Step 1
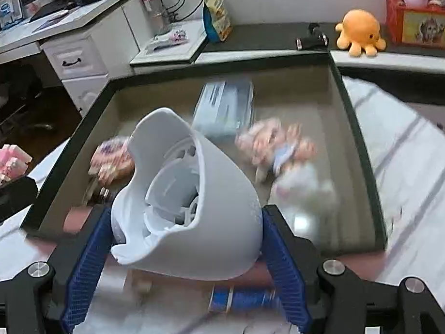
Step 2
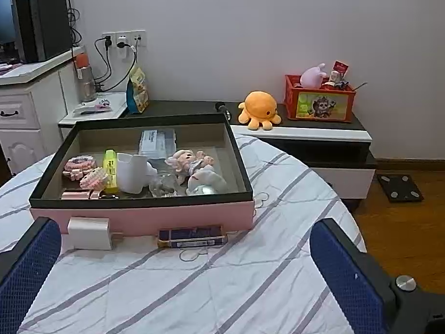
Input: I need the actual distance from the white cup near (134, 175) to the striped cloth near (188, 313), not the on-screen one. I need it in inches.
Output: 8.0 inches
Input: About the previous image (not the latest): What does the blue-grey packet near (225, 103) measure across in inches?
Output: 2.4 inches
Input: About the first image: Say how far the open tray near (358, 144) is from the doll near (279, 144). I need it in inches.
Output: 2.6 inches
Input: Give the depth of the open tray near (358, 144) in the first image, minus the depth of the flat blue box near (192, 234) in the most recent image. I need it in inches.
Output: -5.5 inches
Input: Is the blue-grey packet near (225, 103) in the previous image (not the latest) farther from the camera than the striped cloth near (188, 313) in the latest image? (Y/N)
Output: Y
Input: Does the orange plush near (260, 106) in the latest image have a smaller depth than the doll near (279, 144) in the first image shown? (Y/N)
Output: N
